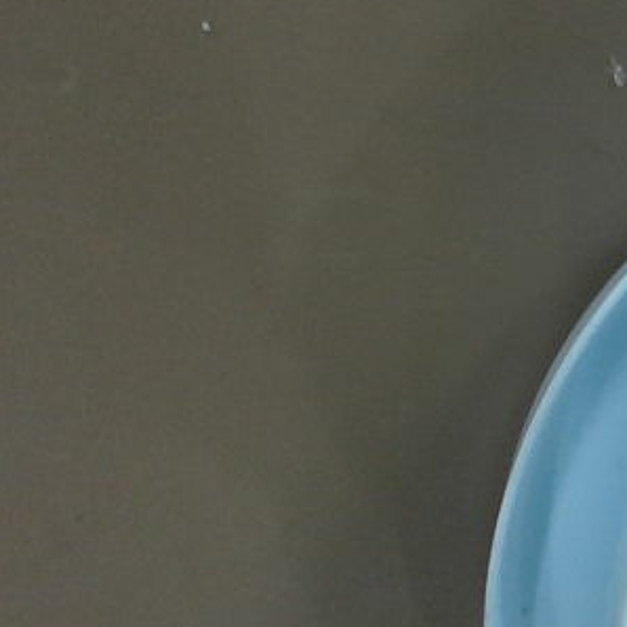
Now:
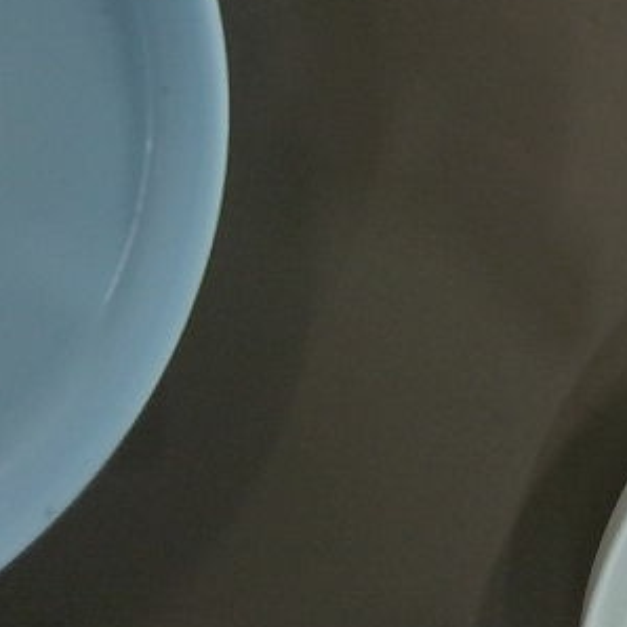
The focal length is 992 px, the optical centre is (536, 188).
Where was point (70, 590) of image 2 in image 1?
out of view
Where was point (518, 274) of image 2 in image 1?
out of view
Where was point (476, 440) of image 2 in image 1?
out of view
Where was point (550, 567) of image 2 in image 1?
out of view
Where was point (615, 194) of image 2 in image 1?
out of view
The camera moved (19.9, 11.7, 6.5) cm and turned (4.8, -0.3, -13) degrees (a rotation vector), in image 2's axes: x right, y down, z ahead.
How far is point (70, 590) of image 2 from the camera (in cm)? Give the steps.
Match in image 1: out of view, so can't triangulate
Depth by eye: about 18.4 cm
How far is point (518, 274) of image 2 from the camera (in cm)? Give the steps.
Match in image 1: out of view, so can't triangulate
Depth by eye: about 19.8 cm
